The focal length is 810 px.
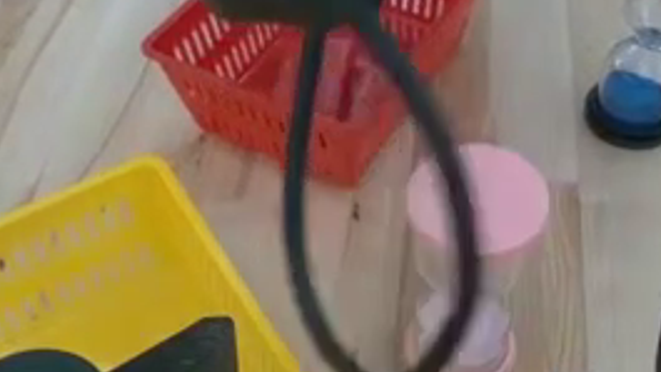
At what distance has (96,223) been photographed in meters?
0.324

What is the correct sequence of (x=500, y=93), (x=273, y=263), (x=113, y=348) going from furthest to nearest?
1. (x=500, y=93)
2. (x=273, y=263)
3. (x=113, y=348)

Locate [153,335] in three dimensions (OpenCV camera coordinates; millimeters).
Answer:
(-73, 62, 338)

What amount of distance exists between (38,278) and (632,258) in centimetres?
24.8

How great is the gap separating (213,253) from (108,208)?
0.059 meters

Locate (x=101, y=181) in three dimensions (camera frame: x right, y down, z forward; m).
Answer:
(-0.087, -0.002, 0.316)

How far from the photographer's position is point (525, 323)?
329mm

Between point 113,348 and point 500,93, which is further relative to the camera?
point 500,93

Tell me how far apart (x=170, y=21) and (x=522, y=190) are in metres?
0.200

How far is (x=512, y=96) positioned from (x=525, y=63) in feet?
0.087

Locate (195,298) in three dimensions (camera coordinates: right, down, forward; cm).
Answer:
(-5.4, 4.6, 33.2)

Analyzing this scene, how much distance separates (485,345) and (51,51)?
0.298m

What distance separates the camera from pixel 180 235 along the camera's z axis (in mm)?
320

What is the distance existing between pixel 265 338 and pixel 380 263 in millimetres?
98

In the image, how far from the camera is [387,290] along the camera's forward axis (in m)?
0.343

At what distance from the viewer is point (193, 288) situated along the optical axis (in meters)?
0.330

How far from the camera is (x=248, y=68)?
0.433 meters

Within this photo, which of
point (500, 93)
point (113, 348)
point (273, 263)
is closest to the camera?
point (113, 348)

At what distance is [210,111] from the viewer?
38.6 centimetres

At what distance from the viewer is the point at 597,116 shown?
0.392 m

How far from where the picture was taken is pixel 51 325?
0.336 m

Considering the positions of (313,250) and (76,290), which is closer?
(76,290)

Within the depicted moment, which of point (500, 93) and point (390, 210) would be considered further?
point (500, 93)
